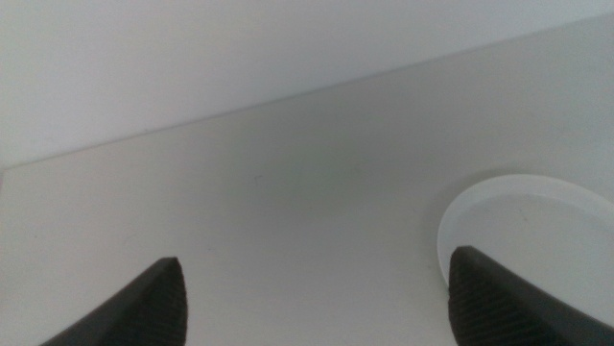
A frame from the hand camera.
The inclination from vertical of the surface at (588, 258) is 87 degrees.
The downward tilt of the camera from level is 49 degrees.
